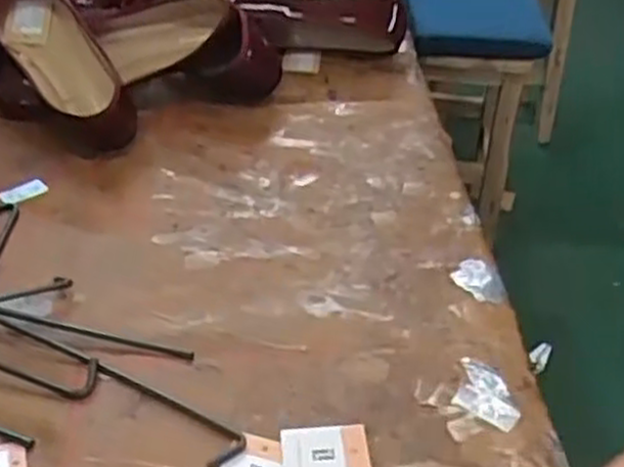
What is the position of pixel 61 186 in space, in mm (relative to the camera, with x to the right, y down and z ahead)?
(-230, -43, 737)

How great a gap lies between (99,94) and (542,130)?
1458 millimetres

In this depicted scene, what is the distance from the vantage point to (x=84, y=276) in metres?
0.633

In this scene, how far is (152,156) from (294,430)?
1.150 feet

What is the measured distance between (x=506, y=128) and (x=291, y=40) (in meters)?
0.744

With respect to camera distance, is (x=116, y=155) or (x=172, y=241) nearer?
(x=172, y=241)

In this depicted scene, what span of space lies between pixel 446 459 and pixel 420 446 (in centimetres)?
1.7

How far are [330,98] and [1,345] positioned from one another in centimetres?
44.6

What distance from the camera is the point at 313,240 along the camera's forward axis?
682mm

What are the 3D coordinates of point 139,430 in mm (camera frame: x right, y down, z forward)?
(-106, 121, 503)

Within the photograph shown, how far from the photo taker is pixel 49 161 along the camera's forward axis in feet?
2.482

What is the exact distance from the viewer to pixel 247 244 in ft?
2.200

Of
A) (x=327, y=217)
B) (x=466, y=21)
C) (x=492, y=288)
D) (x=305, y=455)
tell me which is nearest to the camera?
(x=305, y=455)

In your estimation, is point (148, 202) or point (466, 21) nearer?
point (148, 202)

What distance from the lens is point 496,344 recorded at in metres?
0.580

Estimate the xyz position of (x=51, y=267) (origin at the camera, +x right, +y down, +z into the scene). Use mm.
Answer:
(-210, 27, 651)

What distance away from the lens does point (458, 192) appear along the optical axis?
725mm

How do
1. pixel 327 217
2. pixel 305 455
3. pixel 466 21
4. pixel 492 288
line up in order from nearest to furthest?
pixel 305 455
pixel 492 288
pixel 327 217
pixel 466 21

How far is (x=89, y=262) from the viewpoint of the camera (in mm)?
650

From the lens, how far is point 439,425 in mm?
515

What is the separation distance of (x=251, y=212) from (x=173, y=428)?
25.0cm

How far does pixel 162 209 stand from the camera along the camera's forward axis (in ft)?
2.305
